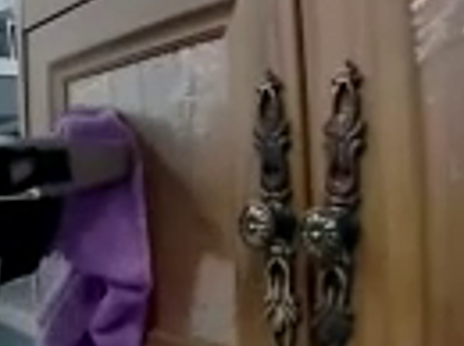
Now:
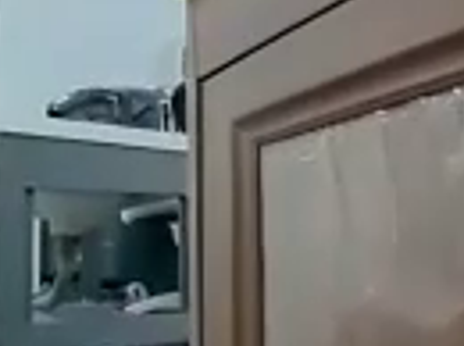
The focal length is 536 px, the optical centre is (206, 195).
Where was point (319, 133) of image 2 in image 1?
[102, 75]
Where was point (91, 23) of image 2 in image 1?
out of view
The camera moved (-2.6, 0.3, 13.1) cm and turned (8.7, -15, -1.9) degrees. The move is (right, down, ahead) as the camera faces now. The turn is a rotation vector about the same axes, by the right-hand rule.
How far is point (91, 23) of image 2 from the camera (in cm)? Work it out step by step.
In image 1: out of view, so can't triangulate
Depth by eye ≈ 371.8 cm
